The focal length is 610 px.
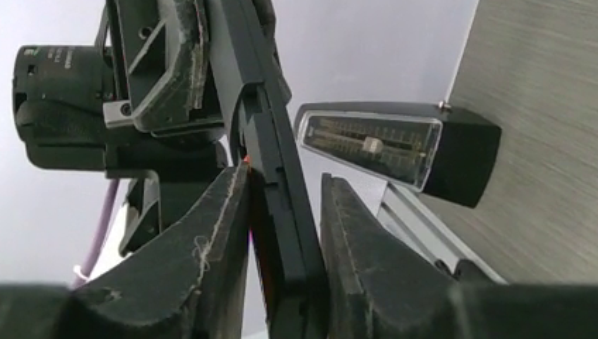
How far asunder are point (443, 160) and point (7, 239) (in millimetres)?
519

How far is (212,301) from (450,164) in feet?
1.864

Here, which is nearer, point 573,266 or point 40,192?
point 573,266

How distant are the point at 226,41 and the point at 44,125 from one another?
0.207m

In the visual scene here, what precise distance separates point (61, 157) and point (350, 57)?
1.555ft

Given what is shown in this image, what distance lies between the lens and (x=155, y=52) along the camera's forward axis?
23.0cm

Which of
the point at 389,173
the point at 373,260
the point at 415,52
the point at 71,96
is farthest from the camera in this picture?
the point at 415,52

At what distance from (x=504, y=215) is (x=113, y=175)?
1.308ft

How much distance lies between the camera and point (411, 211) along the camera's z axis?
77.6 cm

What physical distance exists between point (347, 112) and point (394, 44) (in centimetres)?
20.0

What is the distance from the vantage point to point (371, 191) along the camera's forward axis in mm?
853

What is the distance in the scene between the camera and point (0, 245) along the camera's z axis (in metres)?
0.739

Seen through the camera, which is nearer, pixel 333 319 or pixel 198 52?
pixel 333 319

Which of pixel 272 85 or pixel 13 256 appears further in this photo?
pixel 13 256

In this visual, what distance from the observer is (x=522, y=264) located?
1.883 ft

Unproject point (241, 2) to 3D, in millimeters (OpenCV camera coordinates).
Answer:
(-16, -47, 167)

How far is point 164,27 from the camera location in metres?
0.218

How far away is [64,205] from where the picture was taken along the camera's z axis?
740 millimetres

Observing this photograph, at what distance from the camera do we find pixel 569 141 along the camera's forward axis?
1.752 ft

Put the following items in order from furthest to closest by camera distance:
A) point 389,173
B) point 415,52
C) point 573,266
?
point 415,52
point 389,173
point 573,266

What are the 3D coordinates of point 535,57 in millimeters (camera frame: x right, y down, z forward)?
(232, -111, 590)

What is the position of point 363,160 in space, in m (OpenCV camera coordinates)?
(0.065, -0.010, 0.616)

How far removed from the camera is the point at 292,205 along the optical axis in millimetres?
128
